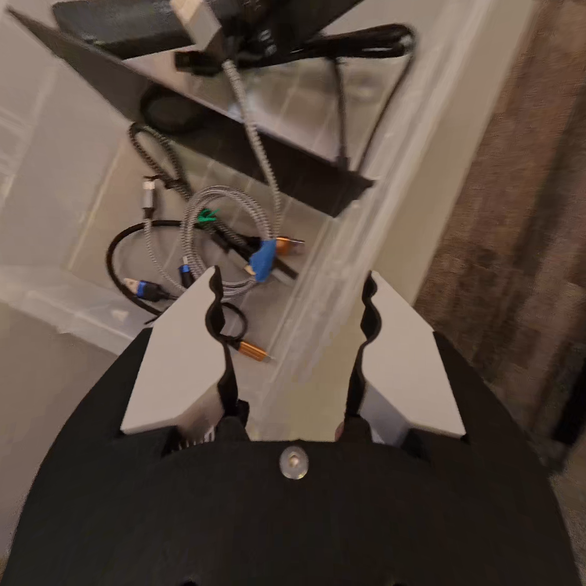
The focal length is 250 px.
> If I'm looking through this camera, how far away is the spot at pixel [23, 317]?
about 20.3 centimetres
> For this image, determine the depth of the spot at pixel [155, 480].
about 4.7 centimetres
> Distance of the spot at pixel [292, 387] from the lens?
about 20.5 centimetres
